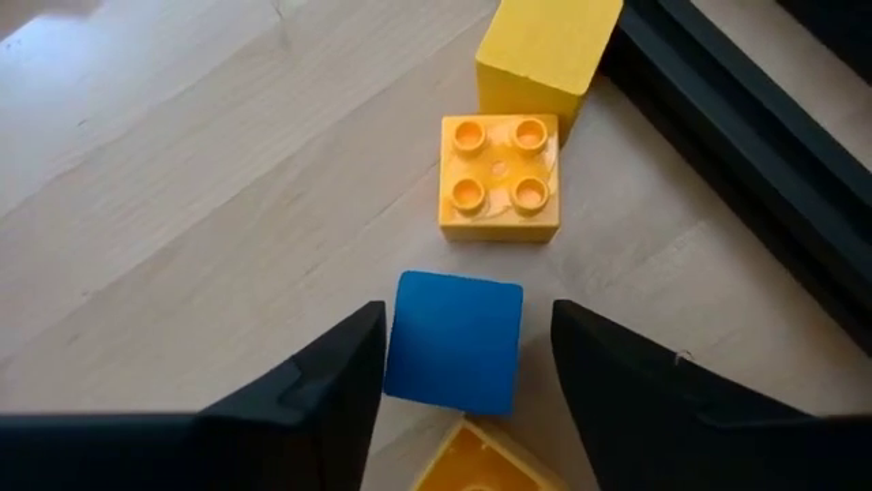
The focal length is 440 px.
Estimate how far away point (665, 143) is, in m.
0.136
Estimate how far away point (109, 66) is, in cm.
16.8
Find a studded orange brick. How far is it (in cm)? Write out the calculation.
Pixel: (497, 164)
Opposite edges: (499, 116), (499, 240)
Size in pixels = 240 - 116 = 124 px
True size ≈ 3.5 cm
Depth = focal length × true size / size in pixels = 440 × 3.5 / 124 = 12.4 cm
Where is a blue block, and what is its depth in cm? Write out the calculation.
Pixel: (453, 353)
Opposite edges: (446, 405), (464, 278)
Size in pixels = √((464 - 446)² + (405 - 278)²) = 128 px
True size ≈ 2.9 cm
Depth = focal length × true size / size in pixels = 440 × 2.9 / 128 = 10.0 cm
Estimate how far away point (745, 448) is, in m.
0.051
